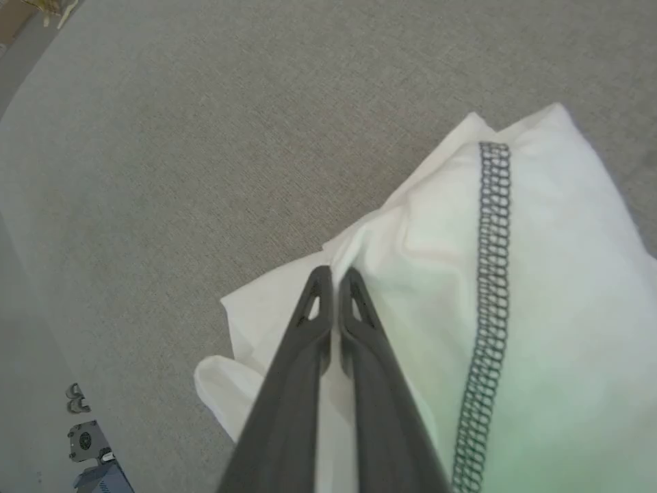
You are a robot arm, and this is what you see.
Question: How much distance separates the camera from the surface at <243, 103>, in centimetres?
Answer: It's roughly 22.3cm from the lens.

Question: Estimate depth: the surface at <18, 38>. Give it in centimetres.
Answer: Close to 108.1cm.

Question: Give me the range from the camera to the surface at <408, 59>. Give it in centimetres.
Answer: It's about 19.7cm away.

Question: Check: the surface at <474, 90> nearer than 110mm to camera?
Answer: No.

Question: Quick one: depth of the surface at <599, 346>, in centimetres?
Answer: Estimated at 11.0cm.

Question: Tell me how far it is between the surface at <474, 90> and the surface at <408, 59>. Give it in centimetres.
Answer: Looks like 4.3cm.

